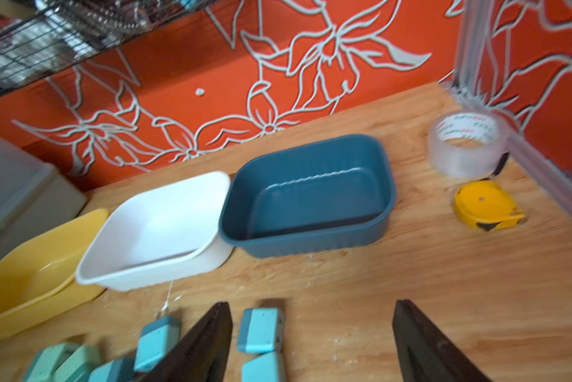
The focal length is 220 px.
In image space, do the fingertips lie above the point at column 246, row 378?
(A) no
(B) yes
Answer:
(B)
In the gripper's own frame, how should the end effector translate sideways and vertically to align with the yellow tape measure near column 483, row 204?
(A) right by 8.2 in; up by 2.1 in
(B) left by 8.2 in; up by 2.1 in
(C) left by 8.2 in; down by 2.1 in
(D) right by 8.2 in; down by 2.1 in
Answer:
(D)
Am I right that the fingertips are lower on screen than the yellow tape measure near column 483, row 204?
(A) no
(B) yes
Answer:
(B)
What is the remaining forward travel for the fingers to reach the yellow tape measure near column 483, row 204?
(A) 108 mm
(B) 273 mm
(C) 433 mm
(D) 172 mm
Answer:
(D)
